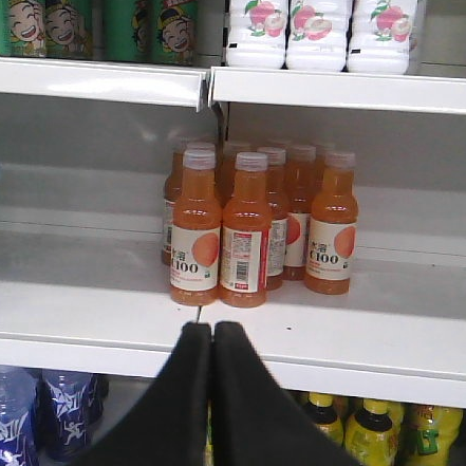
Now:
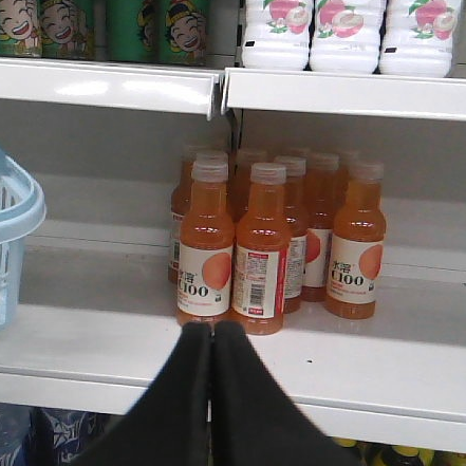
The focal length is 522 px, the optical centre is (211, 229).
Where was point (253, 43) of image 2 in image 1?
[235, 45]
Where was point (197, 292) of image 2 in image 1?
[188, 269]
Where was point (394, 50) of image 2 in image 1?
[359, 51]
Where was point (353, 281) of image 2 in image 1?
[329, 260]
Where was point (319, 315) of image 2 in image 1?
[299, 291]
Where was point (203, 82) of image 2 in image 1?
[192, 79]
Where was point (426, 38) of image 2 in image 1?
[386, 41]
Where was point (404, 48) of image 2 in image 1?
[367, 49]
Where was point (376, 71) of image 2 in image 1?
[344, 69]
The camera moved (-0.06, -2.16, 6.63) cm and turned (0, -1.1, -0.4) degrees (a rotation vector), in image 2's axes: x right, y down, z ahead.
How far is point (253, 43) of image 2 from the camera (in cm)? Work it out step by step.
In image 1: (235, 45)
Lens distortion: small
Without the rotation = (235, 45) rotated by (0, 1.1, 0.4) degrees = (246, 45)
Parallax in x = 246 - 253 = -7 px, too small to triangulate
Estimated depth ~ 48.7 cm
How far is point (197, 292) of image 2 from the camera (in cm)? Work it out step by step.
In image 1: (188, 269)
Lens distortion: small
Without the rotation = (188, 269) rotated by (0, 1.1, 0.4) degrees = (198, 269)
Parallax in y = 269 - 292 = -23 px
Pixels from centre = 269 - 229 = 40 px
Depth = (focal length * move down - pixels from centre * move ahead) / parallax = (522 * (-2.16) - 40 * 6.63) / (-23) = (-1127.52 - 265.2) / (-23) = -1392.72 / (-23) = 60.6 cm
